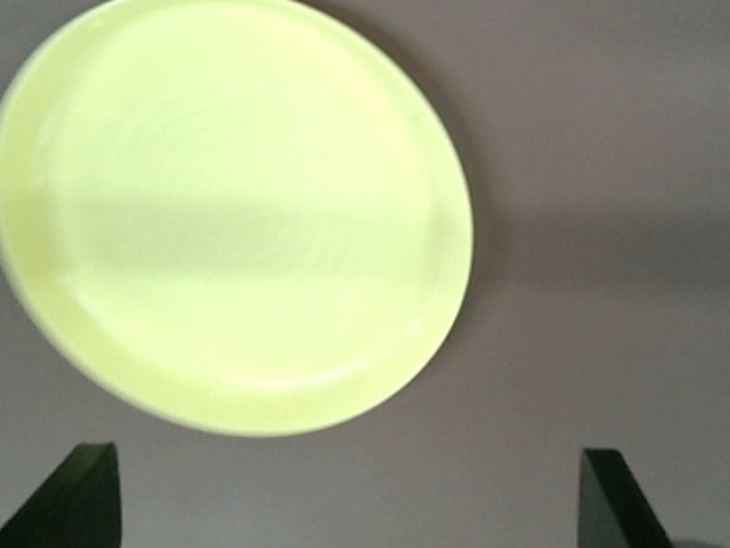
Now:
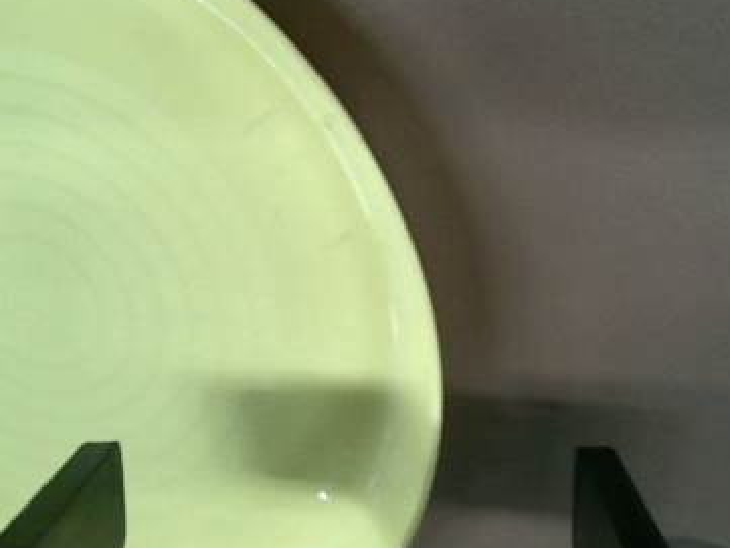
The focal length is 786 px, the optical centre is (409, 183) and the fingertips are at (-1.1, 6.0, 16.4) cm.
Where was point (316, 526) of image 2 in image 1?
[415, 305]
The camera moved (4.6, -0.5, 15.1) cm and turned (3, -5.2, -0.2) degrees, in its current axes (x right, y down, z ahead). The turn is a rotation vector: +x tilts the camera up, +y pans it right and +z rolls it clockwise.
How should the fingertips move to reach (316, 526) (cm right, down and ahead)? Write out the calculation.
Same point in image 1: (415, 305)
Lens distortion: small
Corrected for the turn = (415, 305) rotated by (-3, 5.2, 0.2) degrees = (486, 348)
Shift in y = 348 − 526 = -178 px
Pixels from centre = 348 − 183 = 165 px
Depth = (focal length × move down − pixels from centre × move ahead) / shift = (786 × (-0.5) − 165 × 15.1) / (-178) = (-393 − 2491.5) / (-178) = -2884.5 / (-178) = 16.2 cm
Right of the camera = (x − centre x) × depth / focal length = (316 − 409) × 16.2 / 786 = -1.9 cm
Down from the camera = (y − centre y) × depth / focal length = (526 − 183) × 16.2 / 786 = 7.1 cm
From the fingertips = (right, down, depth) − fingertips = (-1.9, 7.1, 16.2) − (-1.1, 6.0, 16.4) = (-0.8, 1.1, -0.2) cm
Would the fingertips close on that exact spot? maybe
